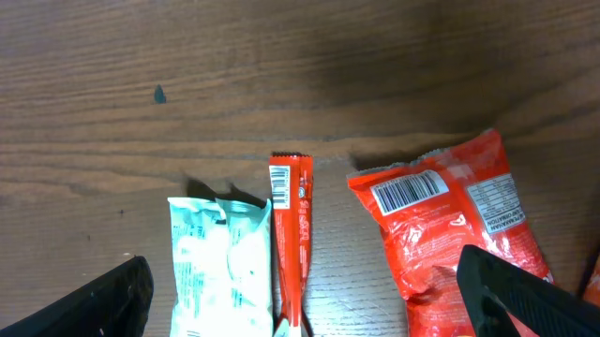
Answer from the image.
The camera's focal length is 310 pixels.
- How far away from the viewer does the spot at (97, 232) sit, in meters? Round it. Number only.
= 0.26
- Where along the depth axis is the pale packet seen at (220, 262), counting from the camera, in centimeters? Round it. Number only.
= 22
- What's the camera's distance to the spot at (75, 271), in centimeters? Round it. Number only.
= 26
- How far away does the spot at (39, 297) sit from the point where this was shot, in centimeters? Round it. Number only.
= 26
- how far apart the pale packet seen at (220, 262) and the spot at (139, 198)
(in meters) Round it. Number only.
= 0.10
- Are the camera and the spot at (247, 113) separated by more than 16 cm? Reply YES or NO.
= YES.
